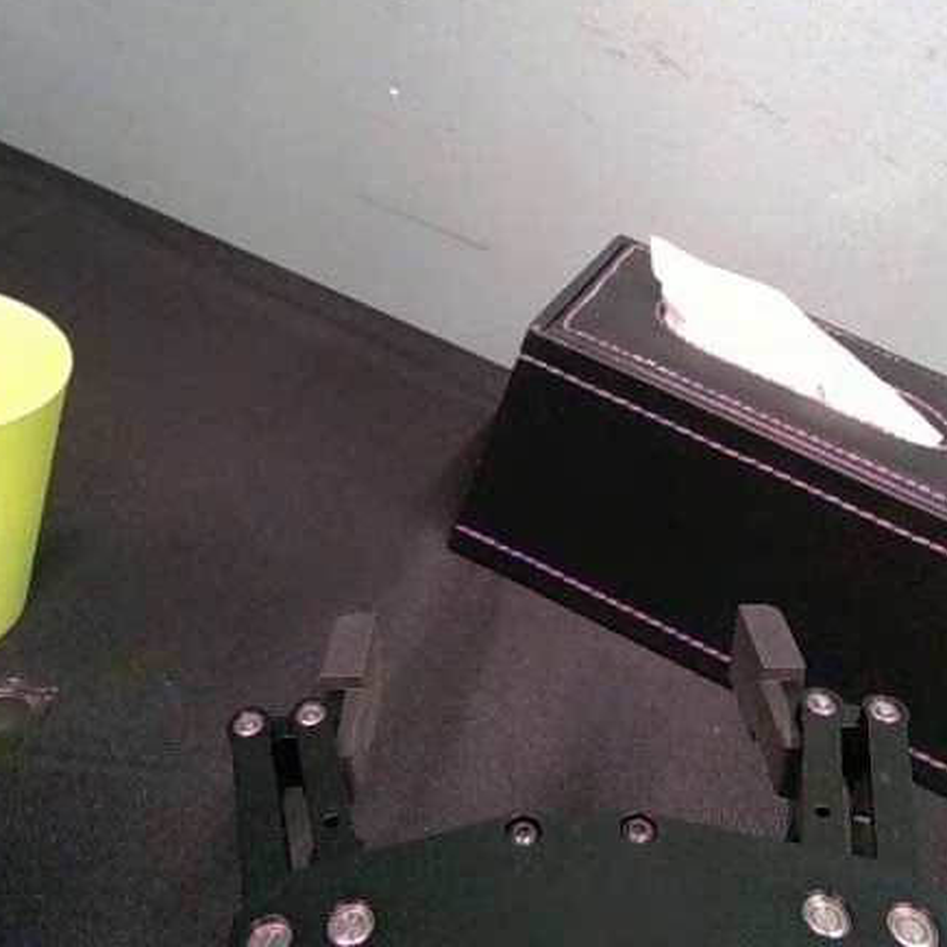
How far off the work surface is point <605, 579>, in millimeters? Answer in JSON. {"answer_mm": 20}
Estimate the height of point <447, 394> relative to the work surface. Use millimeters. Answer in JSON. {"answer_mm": 0}
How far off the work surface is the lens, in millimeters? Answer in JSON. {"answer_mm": 205}
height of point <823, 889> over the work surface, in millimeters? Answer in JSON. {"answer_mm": 123}
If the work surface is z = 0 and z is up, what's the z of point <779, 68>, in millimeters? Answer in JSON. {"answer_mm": 156}
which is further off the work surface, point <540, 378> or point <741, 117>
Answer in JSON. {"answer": "point <741, 117>"}
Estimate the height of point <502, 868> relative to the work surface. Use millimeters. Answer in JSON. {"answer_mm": 110}
